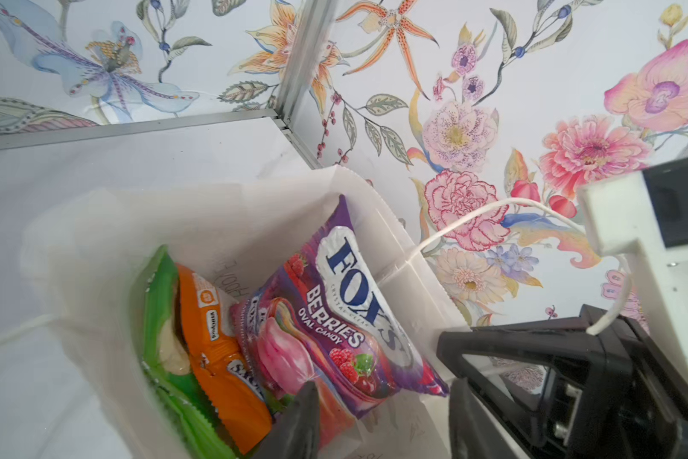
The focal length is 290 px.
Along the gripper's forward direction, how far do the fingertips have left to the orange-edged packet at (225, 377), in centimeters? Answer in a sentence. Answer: The axial distance from the jaws to the orange-edged packet at (225, 377) is 6.5 centimeters.
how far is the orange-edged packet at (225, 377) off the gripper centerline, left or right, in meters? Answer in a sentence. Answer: Lining my fingers up with the orange-edged packet at (225, 377) takes a sideways move of 0.104 meters left.
